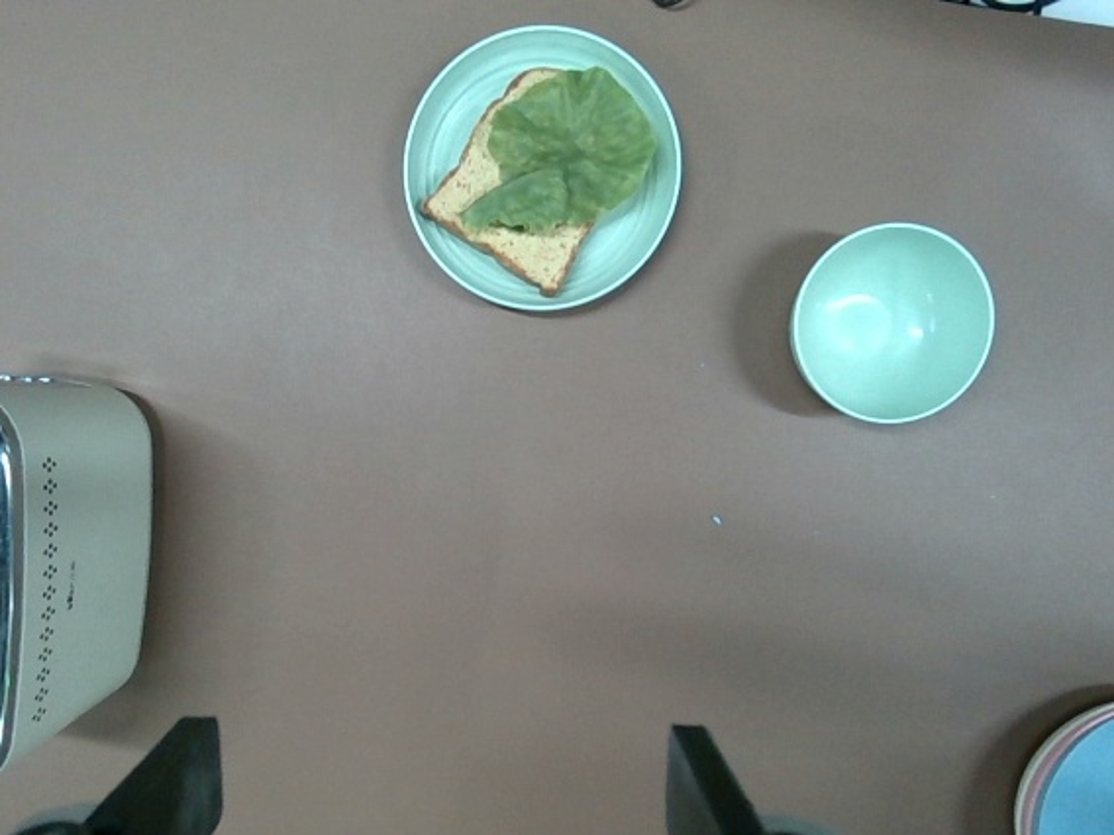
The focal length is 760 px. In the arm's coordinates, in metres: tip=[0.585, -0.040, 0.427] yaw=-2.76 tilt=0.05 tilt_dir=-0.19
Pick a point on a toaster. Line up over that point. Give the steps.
Toaster: pixel (4, 485)
Going straight down, the gripper lands at: (503, 524)
Offset right in the image: about -0.277 m
Offset up in the image: about 0.049 m
Image right, in the arm's axes = (cos(yaw), sin(yaw)) = (cos(-2.76), sin(-2.76)) = (-0.928, -0.372)
Image up, in the arm's axes = (-sin(yaw), cos(yaw)) = (0.372, -0.928)
Move = offset right * image right + offset up * image up = -0.277 * (-0.928, -0.372) + 0.049 * (0.372, -0.928) = (0.275, 0.058) m
Target = tip + move = (0.585, -0.040) + (0.275, 0.058) = (0.860, 0.018) m
Length of the move = sqrt(0.275^2 + 0.058^2) = 0.281 m
Lined up to begin with (within 0.02 m)? 0.281 >= 0.02, so no
